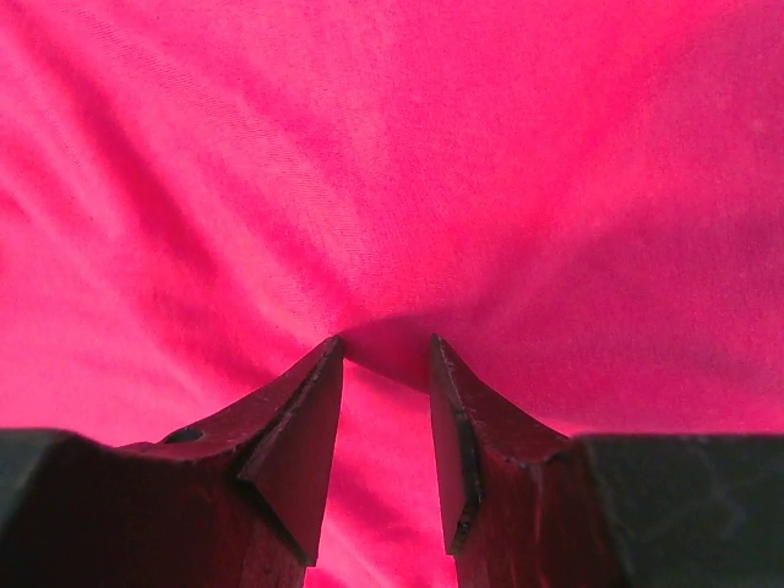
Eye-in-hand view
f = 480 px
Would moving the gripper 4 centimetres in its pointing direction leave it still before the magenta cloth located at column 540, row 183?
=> no
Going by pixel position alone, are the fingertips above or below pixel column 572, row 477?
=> above
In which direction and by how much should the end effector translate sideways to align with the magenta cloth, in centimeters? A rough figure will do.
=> right 4 centimetres
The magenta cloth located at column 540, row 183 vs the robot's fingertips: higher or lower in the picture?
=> higher
